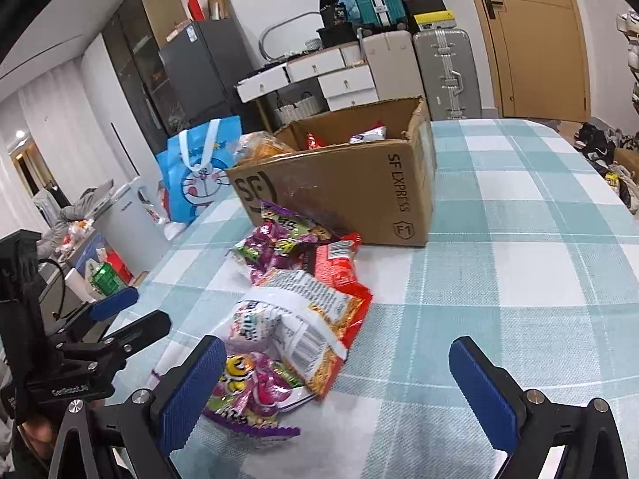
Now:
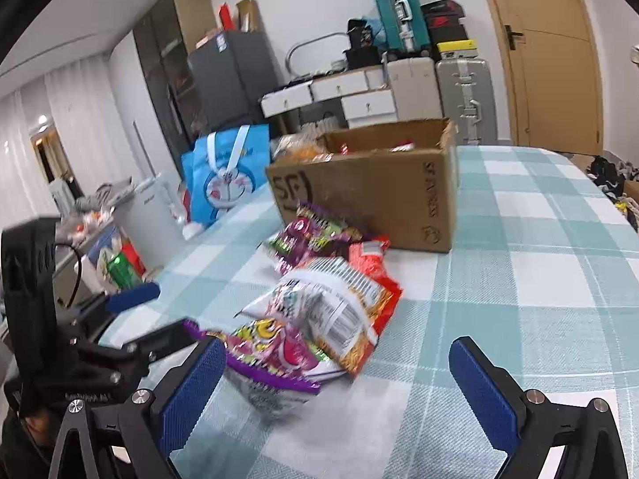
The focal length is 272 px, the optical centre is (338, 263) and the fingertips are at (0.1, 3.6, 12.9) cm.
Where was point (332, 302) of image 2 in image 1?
[292, 325]
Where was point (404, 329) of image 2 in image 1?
[375, 338]
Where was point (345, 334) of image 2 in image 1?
[308, 357]
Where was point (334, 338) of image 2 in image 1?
[298, 361]
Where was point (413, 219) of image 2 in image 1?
[383, 214]
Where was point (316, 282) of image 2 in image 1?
[275, 304]
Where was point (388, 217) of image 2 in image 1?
[356, 215]
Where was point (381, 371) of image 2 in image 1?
[351, 386]
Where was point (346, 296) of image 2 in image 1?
[307, 316]
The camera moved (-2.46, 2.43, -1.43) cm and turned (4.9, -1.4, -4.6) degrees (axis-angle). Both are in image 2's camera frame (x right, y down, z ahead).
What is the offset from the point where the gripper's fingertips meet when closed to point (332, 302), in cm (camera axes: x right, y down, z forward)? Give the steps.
In image 1: (292, 325)
Lens distortion: small
With the camera's turn undone = (292, 325) rotated by (-4.9, 1.4, 4.6) degrees = (292, 346)
Parallax in y = 346 - 302 = 44 px
Pixels from centre = 346 - 263 = 83 px
Depth = (focal length · move down - pixels from centre · move ahead) / parallax = (272 · 2.43 - 83 · (-1.43)) / 44 = (660.96 - (-118.69)) / 44 = 779.65 / 44 = 17.7 cm
Right of the camera = (x - centre x) · depth / focal length = (332 - 338) · 17.7 / 272 = -0.4 cm
Down from the camera = (y - centre y) · depth / focal length = (302 - 263) · 17.7 / 272 = 2.5 cm
From the fingertips = (right, down, depth) - fingertips = (-0.4, 2.5, 17.7) - (0.1, 3.6, 12.9) = (-0.5, -1.1, 4.8) cm
Between the fingers? no
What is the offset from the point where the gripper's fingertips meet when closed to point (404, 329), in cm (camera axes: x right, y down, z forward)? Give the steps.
In image 1: (375, 338)
Lens distortion: small
With the camera's turn undone = (375, 338) rotated by (-4.9, 1.4, 4.6) degrees = (376, 367)
Parallax in y = 367 - 329 = 38 px
Pixels from centre = 367 - 263 = 104 px
Depth = (focal length · move down - pixels from centre · move ahead) / parallax = (272 · 2.43 - 104 · (-1.43)) / 38 = (660.96 - (-148.72)) / 38 = 809.68 / 38 = 21.3 cm
Right of the camera ≈ 5.4 cm
Down from the camera ≈ 5.3 cm
From the fingertips = (right, down, depth) - fingertips = (5.4, 5.3, 21.3) - (0.1, 3.6, 12.9) = (5.3, 1.7, 8.4) cm
Between the fingers? no
